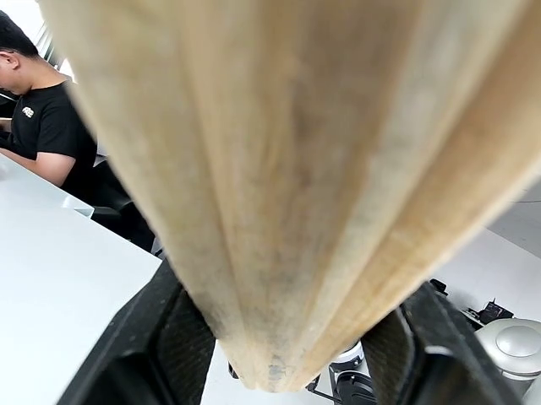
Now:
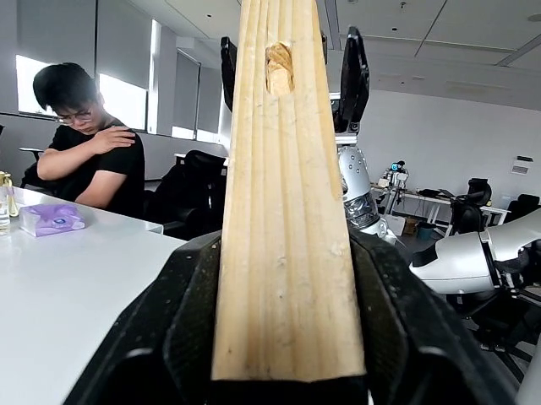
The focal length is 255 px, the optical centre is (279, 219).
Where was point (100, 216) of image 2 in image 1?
[22, 175]
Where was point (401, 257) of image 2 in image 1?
on the gripper
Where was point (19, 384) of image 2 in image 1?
out of view
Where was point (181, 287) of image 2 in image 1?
on the gripper
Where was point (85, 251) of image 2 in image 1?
out of view
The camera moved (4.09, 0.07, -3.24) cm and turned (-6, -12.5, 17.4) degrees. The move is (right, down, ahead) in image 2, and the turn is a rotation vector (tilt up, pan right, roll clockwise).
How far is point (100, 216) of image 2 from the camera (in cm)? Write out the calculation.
Same point in image 1: (22, 175)
Lens distortion: small
Without the rotation = (22, 175) rotated by (6, 12.5, -17.4) degrees = (109, 217)
Disparity in x = 109 - 100 = 9 px, too small to triangulate
Depth by eye ~ 87.6 cm
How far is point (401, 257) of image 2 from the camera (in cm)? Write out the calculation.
Same point in image 1: it moves with the camera, so can't triangulate
Depth by eye ~ 6.6 cm
